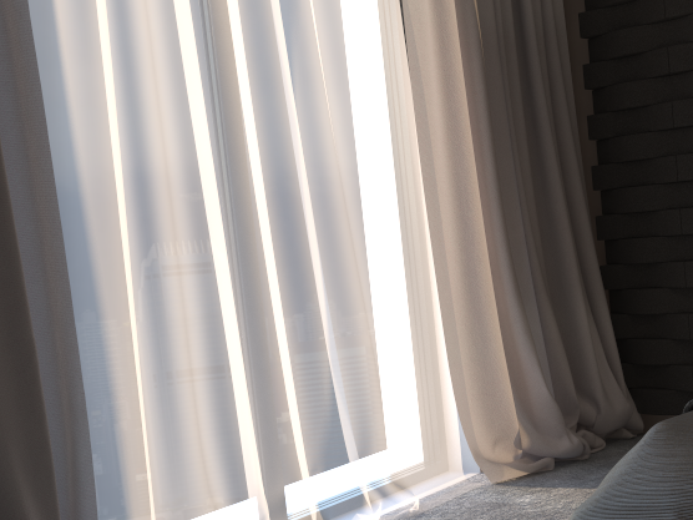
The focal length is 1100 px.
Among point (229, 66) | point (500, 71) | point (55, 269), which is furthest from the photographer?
point (500, 71)

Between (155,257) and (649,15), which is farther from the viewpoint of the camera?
(649,15)

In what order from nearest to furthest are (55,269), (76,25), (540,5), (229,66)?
1. (55,269)
2. (76,25)
3. (229,66)
4. (540,5)

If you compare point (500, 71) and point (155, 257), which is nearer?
point (155, 257)

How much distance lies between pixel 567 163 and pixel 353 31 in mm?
1164

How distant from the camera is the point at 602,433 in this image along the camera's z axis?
4125mm

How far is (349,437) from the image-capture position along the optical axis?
3.30 metres

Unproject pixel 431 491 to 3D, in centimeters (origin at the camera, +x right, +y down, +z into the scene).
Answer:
(29, 80, 372)

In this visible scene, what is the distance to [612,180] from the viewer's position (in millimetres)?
4264

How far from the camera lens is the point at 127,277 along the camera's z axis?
108 inches

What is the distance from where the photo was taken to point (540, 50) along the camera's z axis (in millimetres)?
4260

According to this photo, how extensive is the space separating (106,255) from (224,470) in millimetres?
693

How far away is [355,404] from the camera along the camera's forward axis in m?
3.44

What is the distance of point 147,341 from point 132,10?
0.83 meters

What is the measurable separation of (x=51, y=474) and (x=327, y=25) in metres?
1.69

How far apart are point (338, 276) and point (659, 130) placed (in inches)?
58.7

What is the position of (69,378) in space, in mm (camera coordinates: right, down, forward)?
(-622, 269, 2536)

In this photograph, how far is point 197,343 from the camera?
9.73 feet

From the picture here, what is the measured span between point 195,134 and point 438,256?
1117 millimetres

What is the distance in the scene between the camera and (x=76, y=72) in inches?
107

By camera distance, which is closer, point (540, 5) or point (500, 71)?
point (500, 71)

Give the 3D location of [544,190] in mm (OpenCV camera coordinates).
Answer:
(756, -268, 4165)

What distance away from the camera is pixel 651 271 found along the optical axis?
4187 millimetres
